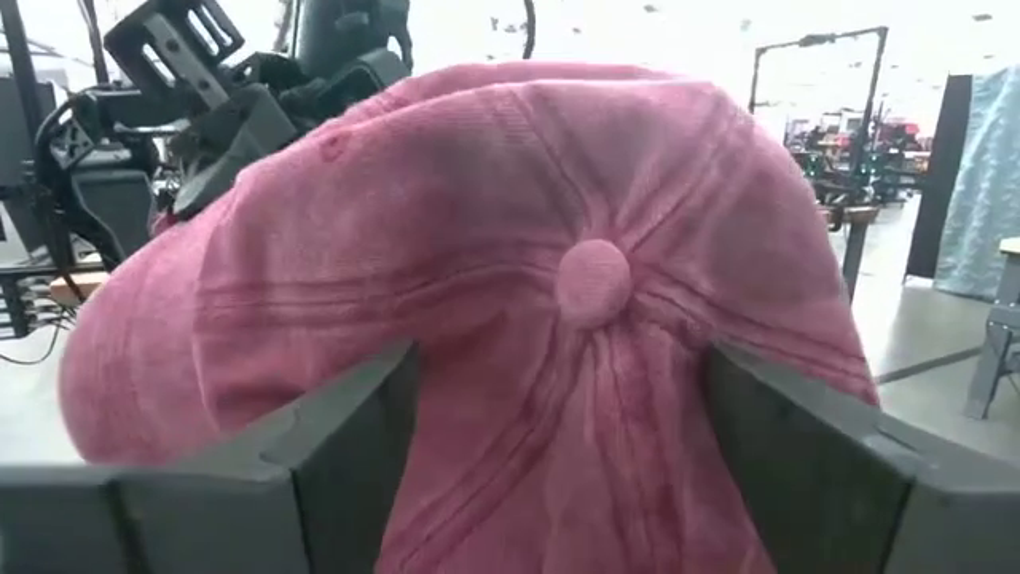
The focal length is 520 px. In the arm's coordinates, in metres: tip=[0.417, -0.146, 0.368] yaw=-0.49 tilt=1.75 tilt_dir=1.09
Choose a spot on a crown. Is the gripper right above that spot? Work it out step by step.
Crown: at (590, 279)
Going straight down, the gripper lands at: (558, 371)
Offset right in the picture: about 0.006 m
Offset up in the picture: about -0.003 m
Picture right, in the arm's axes = (cos(yaw), sin(yaw)) = (cos(-0.49), sin(-0.49)) = (0.882, -0.471)
Picture up, in the arm's axes = (-sin(yaw), cos(yaw)) = (0.471, 0.882)
Move = offset right * picture right + offset up * picture up = 0.006 * (0.882, -0.471) + (-0.003) * (0.471, 0.882) = (0.004, -0.005) m
Goal = tip + move = (0.417, -0.146) + (0.004, -0.005) = (0.421, -0.151) m
Distance to move = sqrt(0.004^2 + (-0.005)^2) = 0.006 m
Lined up (within 0.02 m)? 0.006 < 0.02, so yes
